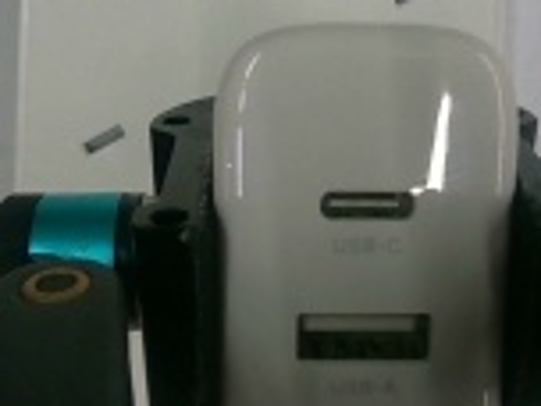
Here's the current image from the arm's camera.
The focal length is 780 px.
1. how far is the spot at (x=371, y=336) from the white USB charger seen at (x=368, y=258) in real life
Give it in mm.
approx 8 mm
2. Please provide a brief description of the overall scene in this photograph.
A glossy, pale charger with a USB-C port above a USB-A port is seen up close, positioned between dark gripper parts. Behind it is a light surface on which a small grey piece lies. Part of a dark mechanism, including a cylinder with a shiny band, is visible at the left.
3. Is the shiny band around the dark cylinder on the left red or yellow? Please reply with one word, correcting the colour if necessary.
Teal
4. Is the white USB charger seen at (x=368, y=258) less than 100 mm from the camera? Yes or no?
yes
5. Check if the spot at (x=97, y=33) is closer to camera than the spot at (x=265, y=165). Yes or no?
no
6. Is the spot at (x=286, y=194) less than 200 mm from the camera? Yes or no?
yes
